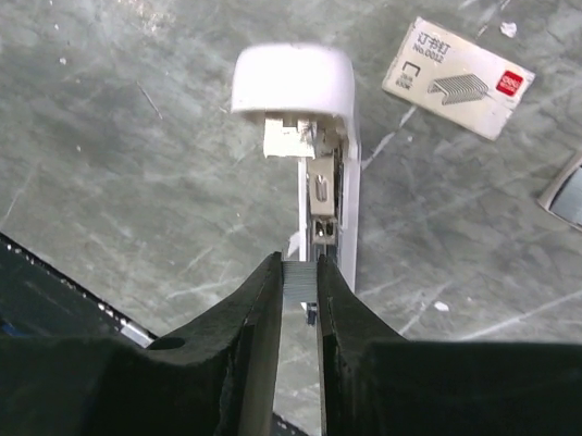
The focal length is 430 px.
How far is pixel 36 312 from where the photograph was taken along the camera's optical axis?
0.284 m

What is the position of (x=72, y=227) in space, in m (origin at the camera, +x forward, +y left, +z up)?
(0.255, 0.127, -0.006)

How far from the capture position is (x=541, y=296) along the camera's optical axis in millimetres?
221

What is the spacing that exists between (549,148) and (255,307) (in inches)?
6.57

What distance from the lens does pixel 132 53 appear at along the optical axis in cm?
20.8

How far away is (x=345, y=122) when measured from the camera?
0.353ft

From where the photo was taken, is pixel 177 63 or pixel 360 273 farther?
pixel 360 273

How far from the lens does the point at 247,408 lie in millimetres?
74

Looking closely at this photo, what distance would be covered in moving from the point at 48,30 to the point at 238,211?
0.127 m

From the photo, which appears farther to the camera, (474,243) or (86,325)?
(86,325)

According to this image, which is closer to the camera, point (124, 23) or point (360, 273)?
point (124, 23)

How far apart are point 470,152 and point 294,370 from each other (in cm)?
16.7

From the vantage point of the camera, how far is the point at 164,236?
0.246 metres

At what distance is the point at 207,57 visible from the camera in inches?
7.96

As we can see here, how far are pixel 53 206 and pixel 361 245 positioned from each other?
176 mm

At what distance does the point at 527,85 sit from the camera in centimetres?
16.7

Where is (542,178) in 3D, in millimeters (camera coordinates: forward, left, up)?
(197, -120, 19)

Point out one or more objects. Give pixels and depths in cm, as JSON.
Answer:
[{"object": "cream staple box", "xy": [458, 75], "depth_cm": 17.0}]
